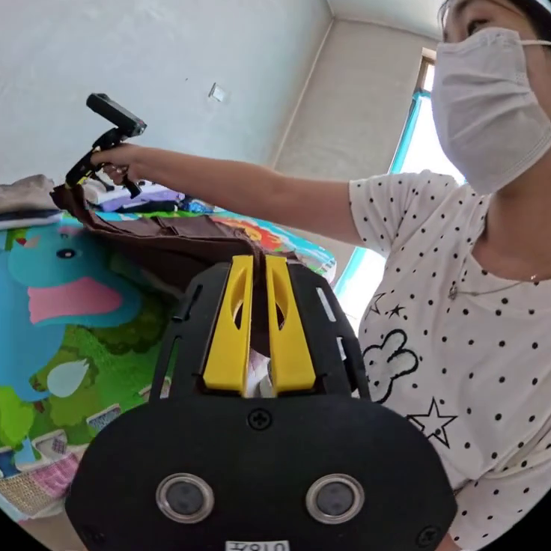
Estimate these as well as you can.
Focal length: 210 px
nearer to lens (pixel (x=198, y=363) / pixel (x=147, y=209)): pixel (x=198, y=363)
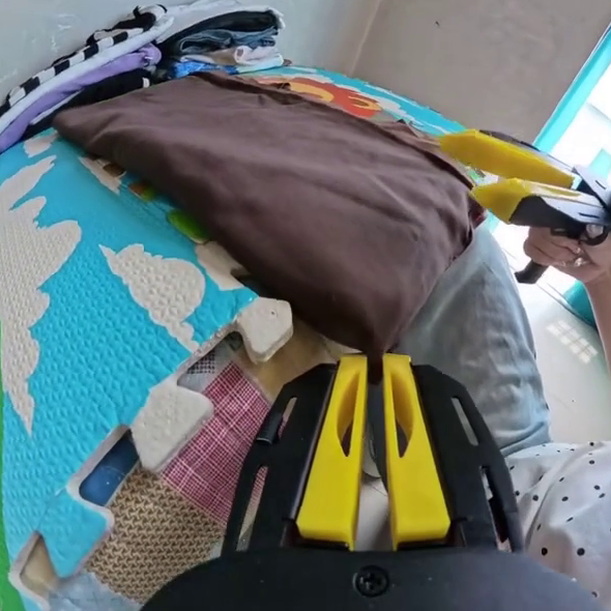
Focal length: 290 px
nearer to lens (pixel (x=192, y=380) / pixel (x=442, y=312)): pixel (x=192, y=380)
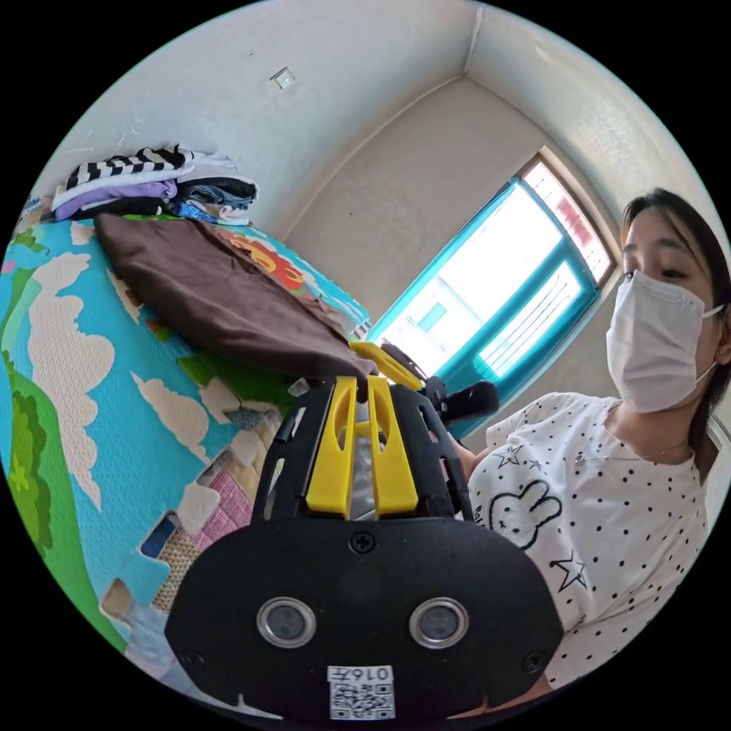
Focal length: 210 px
nearer to lens (pixel (x=328, y=216) / pixel (x=267, y=319)): pixel (x=267, y=319)
